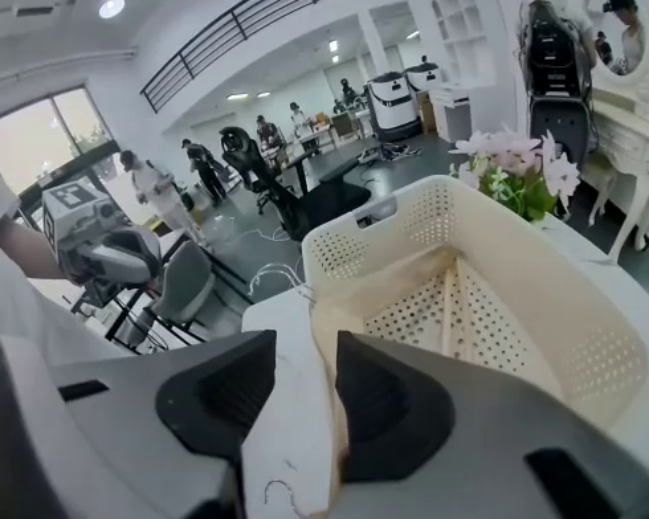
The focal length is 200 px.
1. What's the range from the camera to the spot at (211, 274)?
A: 1.9 m B: 1.2 m
B: 1.2 m
2. Which is at less depth: the spot at (460, 92) or the spot at (166, 115)?
A: the spot at (460, 92) B: the spot at (166, 115)
A: the spot at (460, 92)
3. I'd like the distance from the camera to the spot at (289, 97).
A: 4.0 m B: 2.2 m
A: 4.0 m
4. Are the camera and the spot at (249, 362) separated by more than 0.15 m?
A: Yes B: No
B: No
5. Please report the distance between the lens and the spot at (253, 310).
A: 0.2 m B: 0.3 m C: 0.5 m
C: 0.5 m
6. Estimate, in the real 3D scene, the distance from the spot at (289, 97) to the spot at (460, 92).
A: 4.2 m B: 7.3 m
A: 4.2 m
